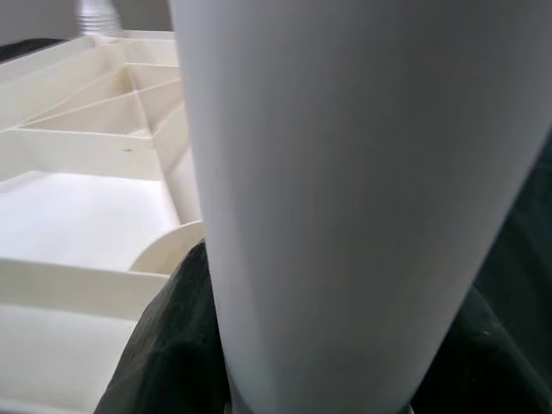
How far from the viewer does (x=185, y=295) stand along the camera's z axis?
0.062 m

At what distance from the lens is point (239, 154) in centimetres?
5.0

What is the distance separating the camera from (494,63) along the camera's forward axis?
0.132ft

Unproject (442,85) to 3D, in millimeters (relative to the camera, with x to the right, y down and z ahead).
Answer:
(20, -14, 41)

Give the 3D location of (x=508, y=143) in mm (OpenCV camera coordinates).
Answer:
(31, -8, 46)

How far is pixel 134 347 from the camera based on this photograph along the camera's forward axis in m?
0.058

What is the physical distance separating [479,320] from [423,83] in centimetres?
4.2

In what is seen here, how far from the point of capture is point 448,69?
4.0 cm

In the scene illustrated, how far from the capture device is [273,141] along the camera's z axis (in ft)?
0.154

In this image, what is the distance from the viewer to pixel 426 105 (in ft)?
0.139

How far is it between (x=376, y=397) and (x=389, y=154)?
1.57 inches

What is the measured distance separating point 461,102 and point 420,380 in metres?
0.046

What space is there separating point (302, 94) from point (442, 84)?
16mm

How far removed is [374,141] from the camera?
0.148 ft

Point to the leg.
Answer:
(362,198)
